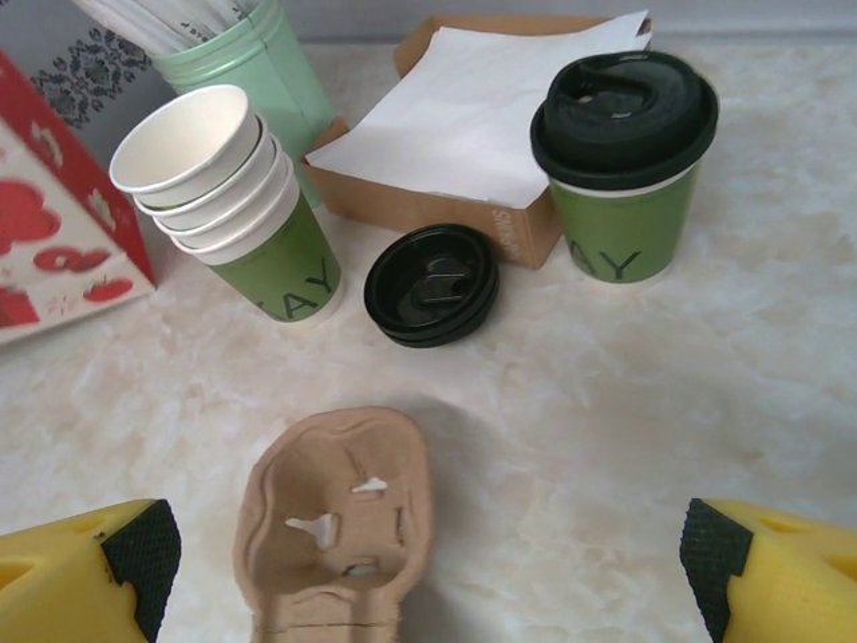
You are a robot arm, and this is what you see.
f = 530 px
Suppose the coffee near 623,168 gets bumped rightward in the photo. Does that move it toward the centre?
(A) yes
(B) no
(B)
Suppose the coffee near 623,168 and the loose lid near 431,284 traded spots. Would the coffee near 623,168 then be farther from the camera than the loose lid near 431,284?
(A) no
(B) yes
(B)
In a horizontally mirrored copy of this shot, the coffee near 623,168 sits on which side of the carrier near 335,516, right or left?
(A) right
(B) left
(B)
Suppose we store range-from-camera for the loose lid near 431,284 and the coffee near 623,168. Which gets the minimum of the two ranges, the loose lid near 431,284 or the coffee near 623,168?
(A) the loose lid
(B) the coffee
(B)
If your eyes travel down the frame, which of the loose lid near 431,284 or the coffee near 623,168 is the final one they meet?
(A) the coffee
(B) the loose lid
(B)
